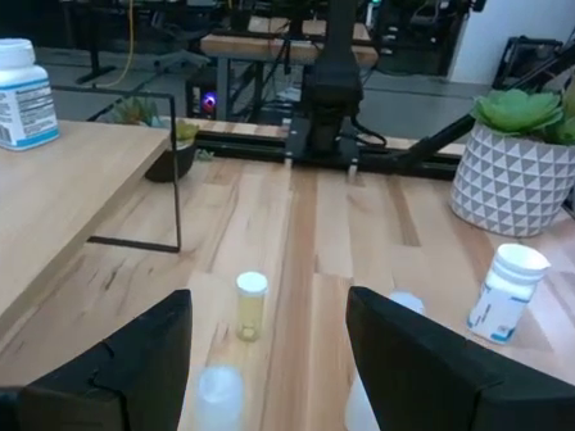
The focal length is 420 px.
So in this frame, is the white medicine bottle at pixel column 14, row 82 off to the left or the right of the gripper? Return JSON.
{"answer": "left"}
Which object has the larger distance to the gripper's fingertips, the blue-and-white label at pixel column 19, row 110 or the small yellow bottle at pixel column 250, row 282? Return JSON.
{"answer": "blue-and-white label"}
On screen, must the white medicine bottle at pixel column 14, row 82 move down or up to reach the small yellow bottle at pixel column 250, row 282? Return JSON.
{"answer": "down"}
Does a forward move of 0.13 meters take the gripper's fingertips past the white medicine bottle at pixel column 14, row 82? Return JSON.
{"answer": false}
